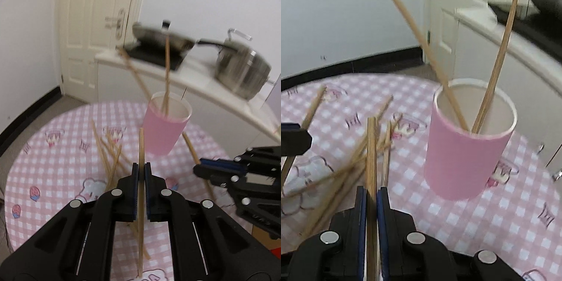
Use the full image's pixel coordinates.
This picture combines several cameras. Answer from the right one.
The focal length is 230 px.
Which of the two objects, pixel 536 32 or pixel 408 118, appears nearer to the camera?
pixel 408 118

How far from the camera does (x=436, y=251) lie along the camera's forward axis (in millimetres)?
74

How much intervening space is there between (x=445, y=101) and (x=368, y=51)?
1.584 meters

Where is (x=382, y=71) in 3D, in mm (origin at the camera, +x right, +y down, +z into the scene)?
(-291, -532, 1691)

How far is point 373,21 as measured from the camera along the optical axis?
145.9 centimetres

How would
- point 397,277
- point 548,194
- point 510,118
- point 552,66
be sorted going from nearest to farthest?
1. point 397,277
2. point 510,118
3. point 548,194
4. point 552,66

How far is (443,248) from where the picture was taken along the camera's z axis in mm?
76

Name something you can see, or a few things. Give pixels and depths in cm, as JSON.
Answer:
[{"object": "round worktop", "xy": [512, 229], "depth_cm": 23.7}, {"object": "pink cup", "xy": [467, 151], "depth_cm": 19.2}]

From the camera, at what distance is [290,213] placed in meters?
0.224

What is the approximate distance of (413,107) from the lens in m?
0.360

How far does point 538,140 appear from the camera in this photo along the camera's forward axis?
43.0 cm

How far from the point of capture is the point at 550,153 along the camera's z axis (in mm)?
409

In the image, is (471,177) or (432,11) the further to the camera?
(432,11)

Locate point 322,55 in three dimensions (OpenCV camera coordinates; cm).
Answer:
(-68.9, -61.8, 146.0)

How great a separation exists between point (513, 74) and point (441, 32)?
1.201 metres

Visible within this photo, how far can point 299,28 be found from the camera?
1.231 meters

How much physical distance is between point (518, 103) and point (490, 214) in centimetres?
28.6

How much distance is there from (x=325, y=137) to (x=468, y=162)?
8.10 inches
